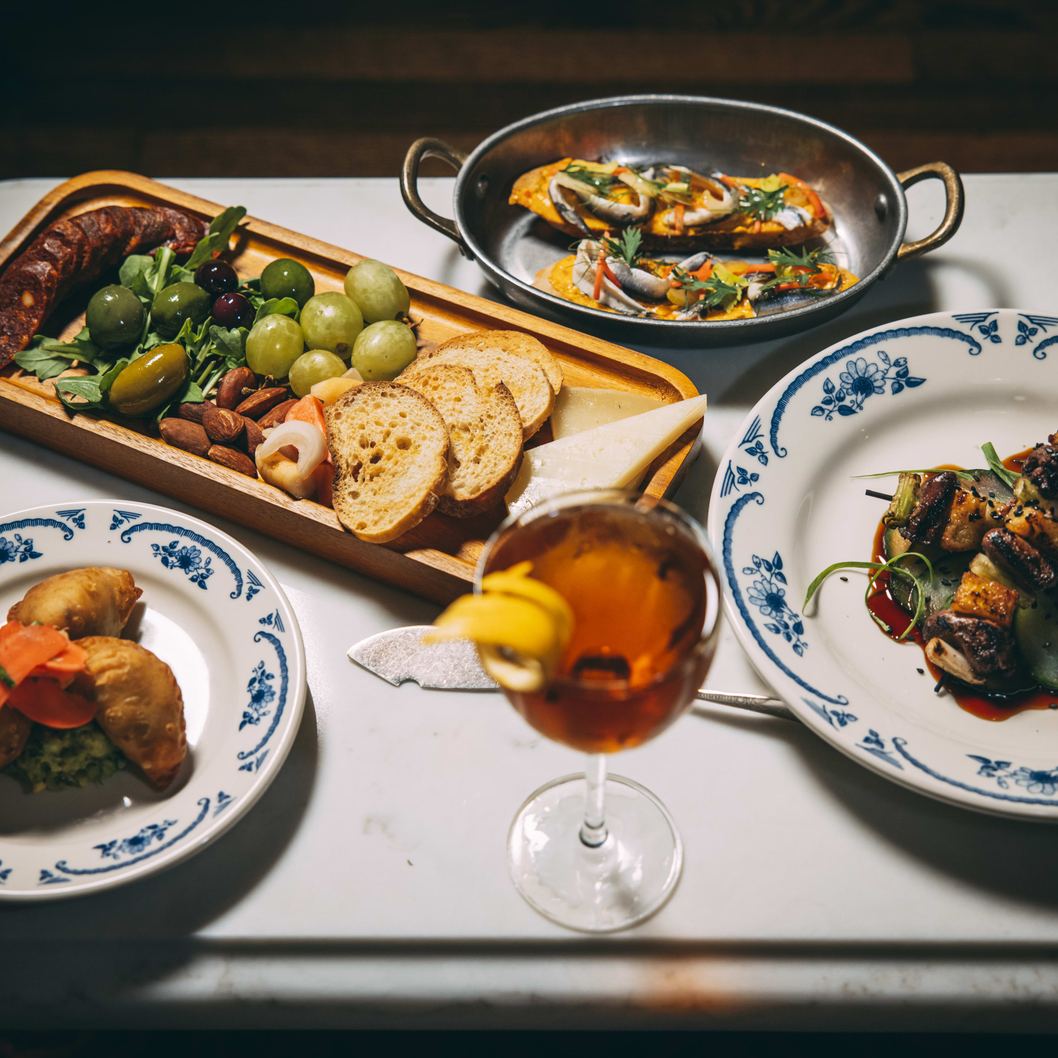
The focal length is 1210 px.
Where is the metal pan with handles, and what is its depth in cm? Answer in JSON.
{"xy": [698, 150], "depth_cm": 65.5}
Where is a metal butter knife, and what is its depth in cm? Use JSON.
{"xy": [471, 676], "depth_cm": 46.8}
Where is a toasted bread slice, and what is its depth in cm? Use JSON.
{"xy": [386, 459], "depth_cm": 49.5}
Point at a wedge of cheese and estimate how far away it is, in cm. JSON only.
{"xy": [602, 454], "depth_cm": 49.4}
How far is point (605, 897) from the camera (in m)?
0.424
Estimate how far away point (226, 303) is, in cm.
55.0
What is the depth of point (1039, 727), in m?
0.431
